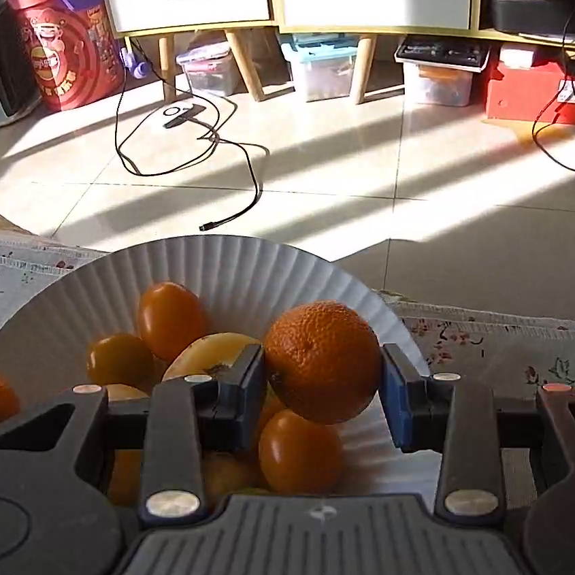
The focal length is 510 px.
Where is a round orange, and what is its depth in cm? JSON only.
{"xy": [323, 360], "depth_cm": 12.3}
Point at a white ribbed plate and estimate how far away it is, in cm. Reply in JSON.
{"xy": [243, 281], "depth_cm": 23.6}
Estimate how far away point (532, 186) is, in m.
0.83
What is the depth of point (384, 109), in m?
1.05
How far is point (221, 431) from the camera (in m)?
0.09
